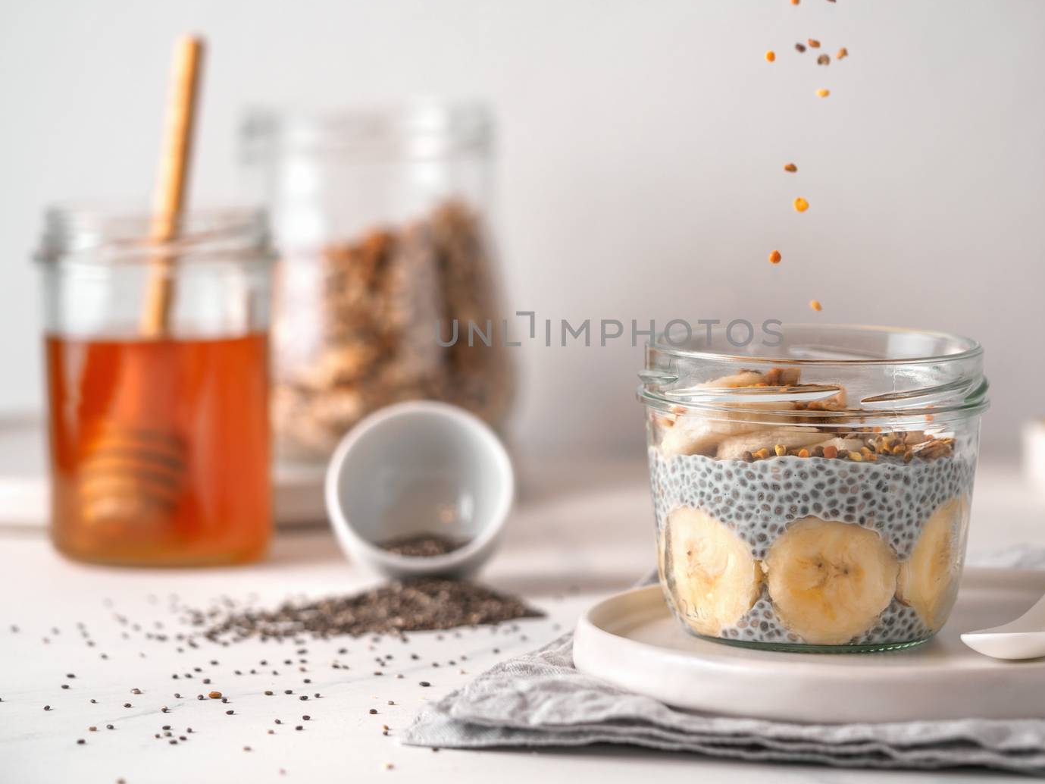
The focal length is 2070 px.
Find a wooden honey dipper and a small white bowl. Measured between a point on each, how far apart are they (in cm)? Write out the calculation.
Wooden honey dipper: pixel (139, 407), depth ≈ 64.9 cm
Small white bowl: pixel (418, 487), depth ≈ 65.4 cm
Gap across the image ≈ 9.1 cm
Depth gap = 65.4 − 64.9 = 0.5 cm
Straight-line distance = √(gap across the image² + depth gap²) = √(9.1² + 0.5²) = 9.1 cm
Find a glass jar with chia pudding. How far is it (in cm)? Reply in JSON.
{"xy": [814, 484], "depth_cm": 49.1}
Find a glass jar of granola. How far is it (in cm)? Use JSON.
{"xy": [379, 268], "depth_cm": 72.4}
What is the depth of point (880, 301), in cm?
84.6
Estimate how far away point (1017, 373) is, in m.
0.859
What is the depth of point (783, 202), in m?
0.836
